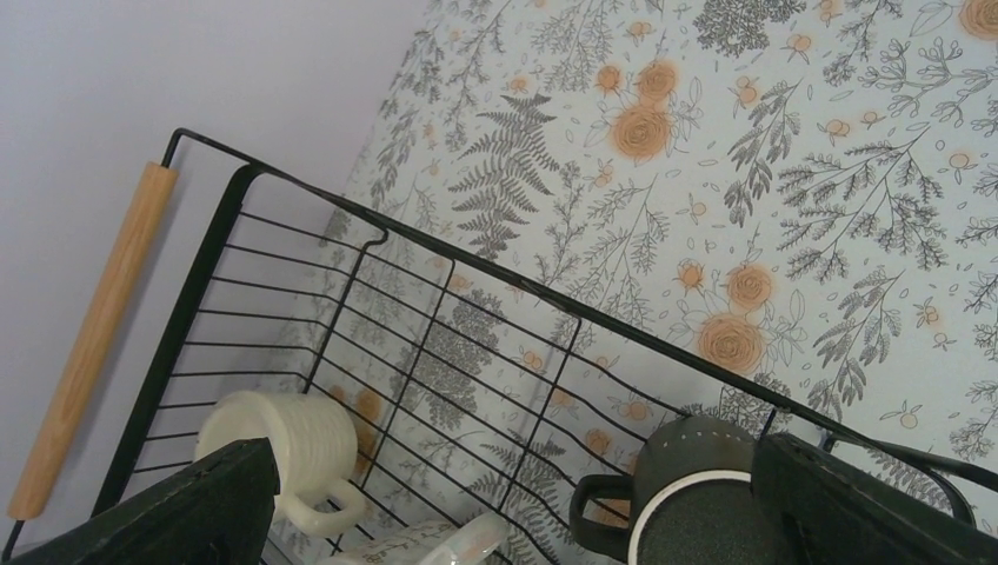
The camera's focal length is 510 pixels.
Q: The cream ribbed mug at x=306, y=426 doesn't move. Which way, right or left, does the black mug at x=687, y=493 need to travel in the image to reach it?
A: Left.
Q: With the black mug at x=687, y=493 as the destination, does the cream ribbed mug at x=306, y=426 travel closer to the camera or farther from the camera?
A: Closer.
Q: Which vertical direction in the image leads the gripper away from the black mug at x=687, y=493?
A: Up.
